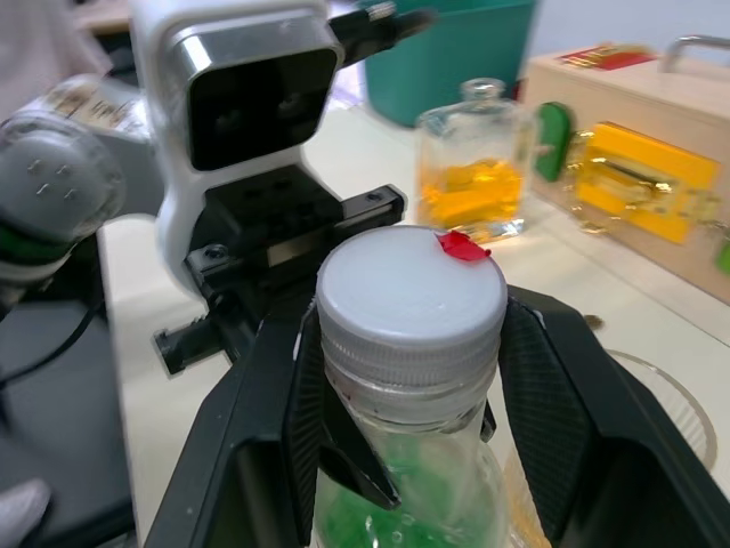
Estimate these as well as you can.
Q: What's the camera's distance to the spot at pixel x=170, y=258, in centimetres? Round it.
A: Approximately 16 centimetres
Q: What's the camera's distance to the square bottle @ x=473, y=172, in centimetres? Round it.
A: Approximately 39 centimetres
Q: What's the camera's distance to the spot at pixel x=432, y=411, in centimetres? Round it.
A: Approximately 8 centimetres
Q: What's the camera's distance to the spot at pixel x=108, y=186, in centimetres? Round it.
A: Approximately 20 centimetres
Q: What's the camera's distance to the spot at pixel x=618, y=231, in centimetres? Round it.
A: Approximately 41 centimetres
